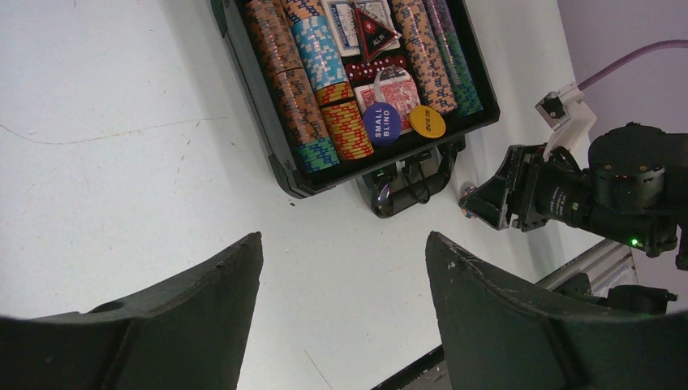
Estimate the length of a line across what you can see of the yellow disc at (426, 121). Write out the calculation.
Real size ≈ 4.5 cm
Edge pixels: (414, 109), (441, 136)
Size in pixels = √((441 − 414)² + (136 − 109)²) = 38 px
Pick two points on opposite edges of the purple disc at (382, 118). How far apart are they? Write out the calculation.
Real size ≈ 4.7 cm
Edge pixels: (382, 102), (382, 146)
Size in pixels = 146 − 102 = 44 px
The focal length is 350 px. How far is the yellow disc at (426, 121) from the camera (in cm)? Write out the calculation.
Distance from the camera = focal length × real size / size in pixels = 350 × 4.5 / 38 = 41.4 cm
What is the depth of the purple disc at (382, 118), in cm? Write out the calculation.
Distance from the camera = focal length × real size / size in pixels = 350 × 4.7 / 44 = 37.4 cm
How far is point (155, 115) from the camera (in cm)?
29.7
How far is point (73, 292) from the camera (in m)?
0.255
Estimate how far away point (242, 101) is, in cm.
33.8
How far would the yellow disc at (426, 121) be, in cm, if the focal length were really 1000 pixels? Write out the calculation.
Distance from the camera = focal length × real size / size in pixels = 1000 × 4.5 / 38 = 118.4 cm
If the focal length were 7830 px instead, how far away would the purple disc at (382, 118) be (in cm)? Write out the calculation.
Distance from the camera = focal length × real size / size in pixels = 7830 × 4.7 / 44 = 836.4 cm
